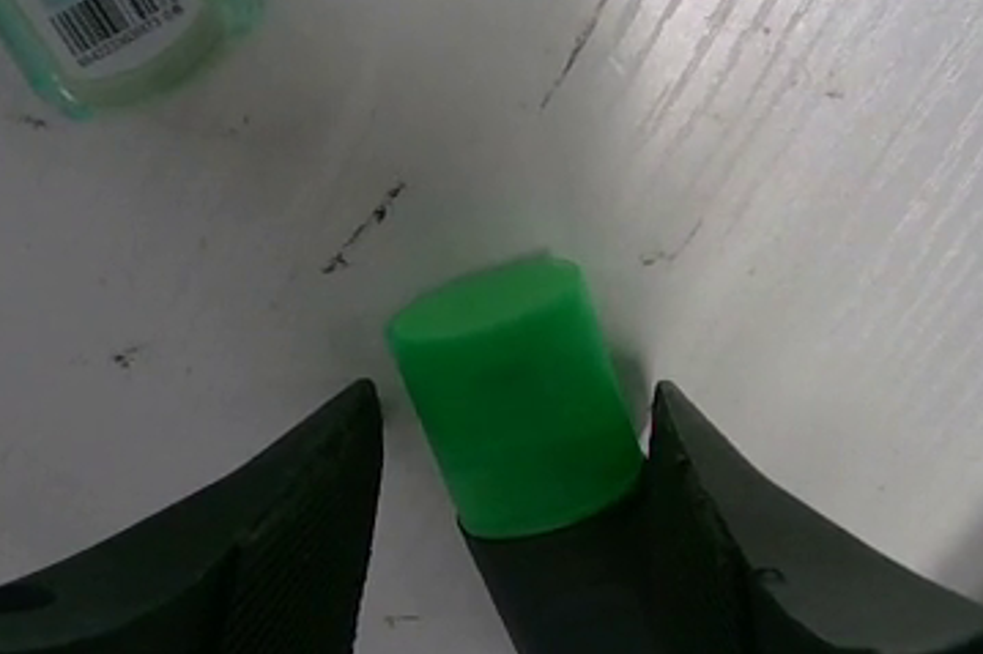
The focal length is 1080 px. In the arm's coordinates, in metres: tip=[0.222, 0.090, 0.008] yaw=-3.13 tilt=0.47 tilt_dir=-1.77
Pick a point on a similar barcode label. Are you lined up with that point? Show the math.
Similar barcode label: at (143, 4)
Spot straight below the gripper: (508, 400)
Offset right in the picture ~ -0.038 m
Offset up in the picture ~ 0.056 m
Picture right, in the arm's axes = (cos(yaw), sin(yaw)) = (cos(-3.13), sin(-3.13)) = (-1.000, -0.012)
Picture up, in the arm's axes = (-sin(yaw), cos(yaw)) = (0.012, -1.000)
Move = offset right * picture right + offset up * picture up = -0.038 * (-1.000, -0.012) + 0.056 * (0.012, -1.000) = (0.039, -0.056) m
New position = tip + move = (0.222, 0.090) + (0.039, -0.056) = (0.261, 0.034) m
Length of the move = sqrt(0.039**2 + (-0.056)**2) = 0.068 m
Lined up (within 0.02 m)? 0.068 >= 0.02, so no
